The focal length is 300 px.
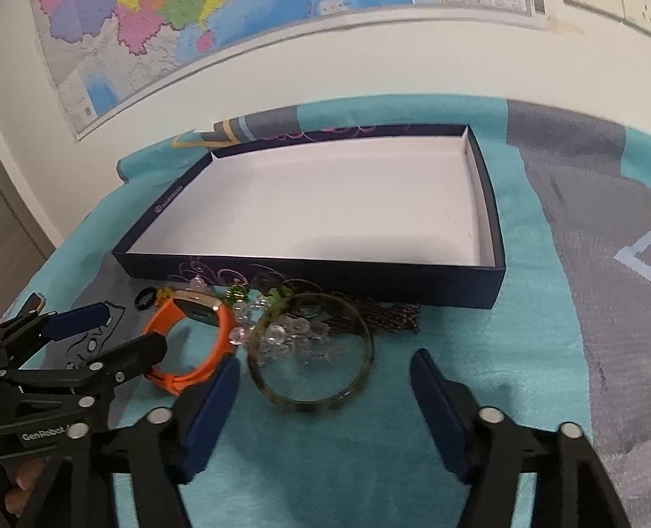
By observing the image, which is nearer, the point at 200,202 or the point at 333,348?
the point at 333,348

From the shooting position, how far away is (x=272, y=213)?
248mm

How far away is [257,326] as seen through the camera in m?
0.148

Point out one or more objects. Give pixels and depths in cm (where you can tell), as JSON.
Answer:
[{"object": "map", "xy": [223, 5]}, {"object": "orange watch", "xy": [193, 334], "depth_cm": 17.6}, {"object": "dark blue box", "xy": [321, 279], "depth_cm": 16.0}, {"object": "black ring", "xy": [146, 297]}, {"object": "green bangle", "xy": [310, 349]}]

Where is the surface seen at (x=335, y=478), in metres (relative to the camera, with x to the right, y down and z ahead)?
(0.004, 0.088, 0.102)

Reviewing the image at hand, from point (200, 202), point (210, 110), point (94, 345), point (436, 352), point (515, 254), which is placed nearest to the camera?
point (436, 352)

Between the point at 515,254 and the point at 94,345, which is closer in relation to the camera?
the point at 515,254

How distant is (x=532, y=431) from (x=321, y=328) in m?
0.104

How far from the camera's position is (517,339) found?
0.409 ft

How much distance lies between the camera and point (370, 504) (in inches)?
3.55

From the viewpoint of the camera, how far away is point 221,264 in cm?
17.7

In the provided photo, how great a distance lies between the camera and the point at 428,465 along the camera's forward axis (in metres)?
0.097

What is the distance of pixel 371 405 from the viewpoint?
12.3 centimetres

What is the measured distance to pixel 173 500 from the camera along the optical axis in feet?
0.134

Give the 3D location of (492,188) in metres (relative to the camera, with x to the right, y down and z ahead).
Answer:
(0.104, -0.049, 0.164)

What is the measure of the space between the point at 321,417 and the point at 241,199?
220 mm

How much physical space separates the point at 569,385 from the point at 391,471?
9.3cm

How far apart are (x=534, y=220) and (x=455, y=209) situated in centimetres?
6.1
